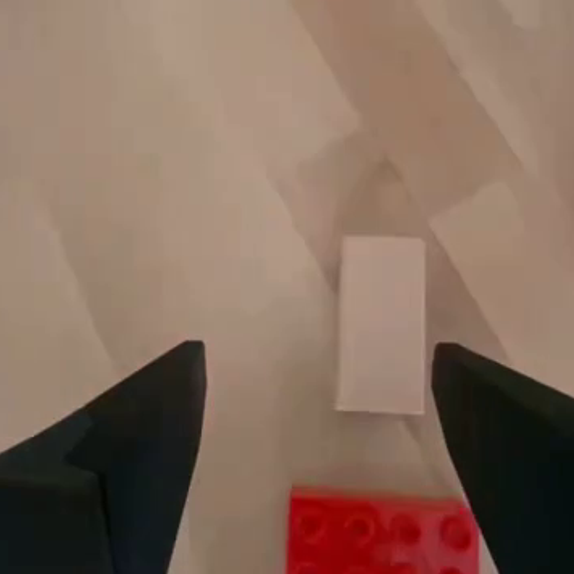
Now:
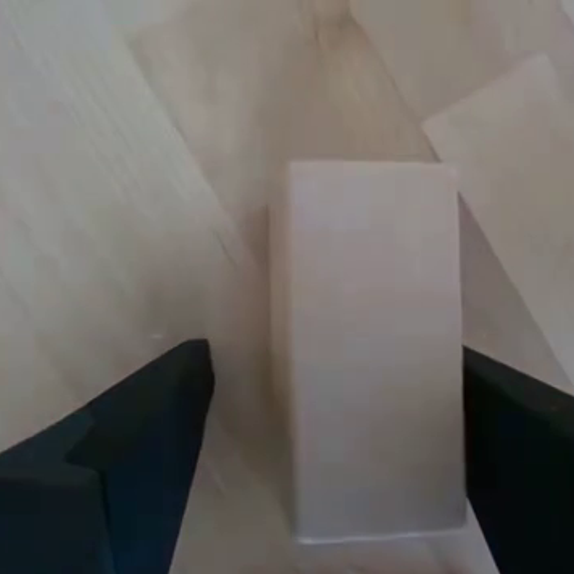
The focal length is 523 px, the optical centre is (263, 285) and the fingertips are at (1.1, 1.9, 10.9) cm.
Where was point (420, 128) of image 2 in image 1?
[428, 224]
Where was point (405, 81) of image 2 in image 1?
[419, 198]
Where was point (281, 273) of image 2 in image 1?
[341, 295]
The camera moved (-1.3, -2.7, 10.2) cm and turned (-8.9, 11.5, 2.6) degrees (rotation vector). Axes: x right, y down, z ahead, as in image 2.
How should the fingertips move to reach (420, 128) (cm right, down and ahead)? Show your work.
Same point in image 1: (428, 224)
Lens distortion: small
With the camera's turn undone = (428, 224) rotated by (8.9, -11.5, -2.6) degrees = (316, 138)
Disparity in x = 316 - 420 = -104 px
Pixels from centre = 316 - 263 = 53 px
Depth = (focal length × move right - pixels from centre × move ahead) / disparity = (523 × (-1.3) - 53 × 10.2) / (-104) = (-679.9 - 540.6) / (-104) = -1220.5 / (-104) = 11.7 cm
Right of the camera = (x - centre x) × depth / focal length = (420 - 263) × 11.7 / 523 = 3.5 cm
Down from the camera = (y - centre y) × depth / focal length = (128 - 285) × 11.7 / 523 = -3.5 cm
Offset = (right, down, depth) - fingertips = (3.5, -3.5, 11.7) - (1.1, 1.9, 10.9) = (2.4, -5.4, 0.8) cm
Between the fingers? no
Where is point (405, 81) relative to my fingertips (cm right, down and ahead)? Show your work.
Same point in image 1: (419, 198)
Lens distortion: small
With the camera's turn undone = (419, 198) rotated by (8.9, -11.5, -2.6) degrees = (308, 112)
Disparity in x = 308 - 405 = -97 px
Pixels from centre = 308 - 263 = 45 px
Depth = (focal length × move right - pixels from centre × move ahead) / disparity = (523 × (-1.3) - 45 × 10.2) / (-97) = (-679.9 - 459) / (-97) = -1138.9 / (-97) = 11.7 cm
Right of the camera = (x - centre x) × depth / focal length = (405 - 263) × 11.7 / 523 = 3.2 cm
Down from the camera = (y - centre y) × depth / focal length = (81 - 285) × 11.7 / 523 = -4.6 cm
Offset = (right, down, depth) - fingertips = (3.2, -4.6, 11.7) - (1.1, 1.9, 10.9) = (2.1, -6.5, 0.8) cm
Between the fingers? no
